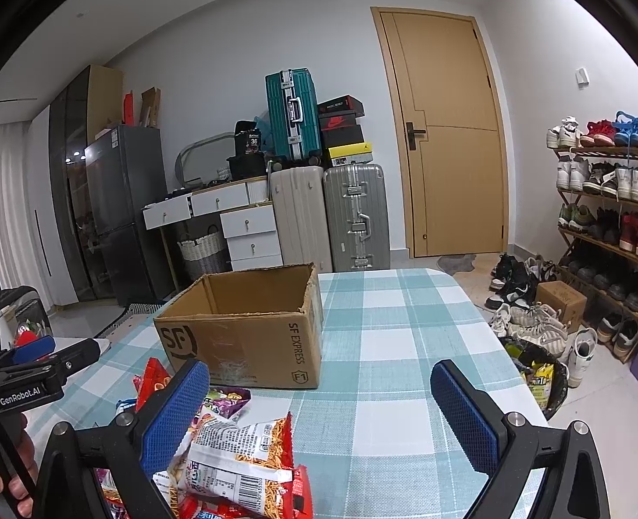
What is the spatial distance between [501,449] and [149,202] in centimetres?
253.2

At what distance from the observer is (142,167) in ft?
6.19

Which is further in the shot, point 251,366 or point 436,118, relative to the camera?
point 436,118

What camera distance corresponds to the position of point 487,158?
1.91 metres

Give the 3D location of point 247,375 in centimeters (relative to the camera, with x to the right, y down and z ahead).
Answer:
(-9.1, 14.6, 31.3)

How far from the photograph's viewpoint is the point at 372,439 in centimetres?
22.5

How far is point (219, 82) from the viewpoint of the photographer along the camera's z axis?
6.299 ft

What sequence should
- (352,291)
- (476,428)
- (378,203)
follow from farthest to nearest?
(378,203)
(352,291)
(476,428)

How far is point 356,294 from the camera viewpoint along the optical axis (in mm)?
577

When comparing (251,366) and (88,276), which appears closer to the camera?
(251,366)

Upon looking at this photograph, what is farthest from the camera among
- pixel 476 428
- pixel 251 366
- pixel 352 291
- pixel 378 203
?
pixel 378 203

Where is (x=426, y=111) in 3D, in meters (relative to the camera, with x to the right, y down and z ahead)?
(0.880, -1.254, 1.872)

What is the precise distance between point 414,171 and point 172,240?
2.07 m

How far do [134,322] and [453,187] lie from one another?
110.57 inches

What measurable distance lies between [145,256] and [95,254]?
0.86 m

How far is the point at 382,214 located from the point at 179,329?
1497 millimetres

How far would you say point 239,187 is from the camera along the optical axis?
1709 mm

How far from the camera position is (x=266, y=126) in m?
1.83

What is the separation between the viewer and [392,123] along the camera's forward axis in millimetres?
1940

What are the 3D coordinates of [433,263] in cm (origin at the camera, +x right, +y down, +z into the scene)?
(93.6, 1.4, 207.4)

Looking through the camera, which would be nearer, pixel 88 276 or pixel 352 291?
pixel 352 291

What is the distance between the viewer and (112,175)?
170.5 centimetres

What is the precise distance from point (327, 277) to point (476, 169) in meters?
2.02
